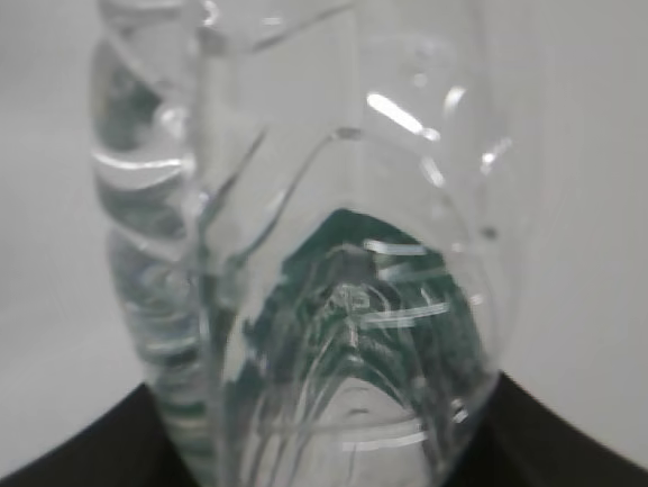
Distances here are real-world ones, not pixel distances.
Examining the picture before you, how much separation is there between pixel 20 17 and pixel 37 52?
0.047 ft

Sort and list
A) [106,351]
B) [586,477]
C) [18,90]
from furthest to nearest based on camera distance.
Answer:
[106,351]
[18,90]
[586,477]

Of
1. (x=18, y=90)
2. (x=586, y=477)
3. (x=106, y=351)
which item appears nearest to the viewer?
(x=586, y=477)

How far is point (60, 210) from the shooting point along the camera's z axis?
9.68 inches

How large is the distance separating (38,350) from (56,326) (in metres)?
0.013

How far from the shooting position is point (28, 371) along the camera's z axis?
244 millimetres

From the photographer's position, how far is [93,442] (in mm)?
76

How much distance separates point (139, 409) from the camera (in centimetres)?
8.4

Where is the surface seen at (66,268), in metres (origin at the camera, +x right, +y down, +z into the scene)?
(-0.118, 0.011, 0.256)

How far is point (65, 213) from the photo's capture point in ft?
0.819

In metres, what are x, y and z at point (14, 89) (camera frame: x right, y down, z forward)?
(-0.121, -0.060, 0.215)

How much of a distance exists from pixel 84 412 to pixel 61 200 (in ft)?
0.359

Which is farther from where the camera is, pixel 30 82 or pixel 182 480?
pixel 30 82

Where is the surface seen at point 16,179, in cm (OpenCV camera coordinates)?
(-12.3, -2.6, 22.3)

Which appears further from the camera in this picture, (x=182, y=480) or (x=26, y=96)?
(x=26, y=96)

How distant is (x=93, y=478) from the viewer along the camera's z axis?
0.067 meters

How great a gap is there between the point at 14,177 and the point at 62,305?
0.213ft

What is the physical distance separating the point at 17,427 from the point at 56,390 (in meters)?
0.023

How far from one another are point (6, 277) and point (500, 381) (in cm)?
20.7

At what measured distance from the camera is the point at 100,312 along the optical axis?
0.921 feet

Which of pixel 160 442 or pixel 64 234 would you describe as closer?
pixel 160 442

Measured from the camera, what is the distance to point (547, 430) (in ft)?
0.253

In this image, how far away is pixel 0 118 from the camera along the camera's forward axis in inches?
8.34
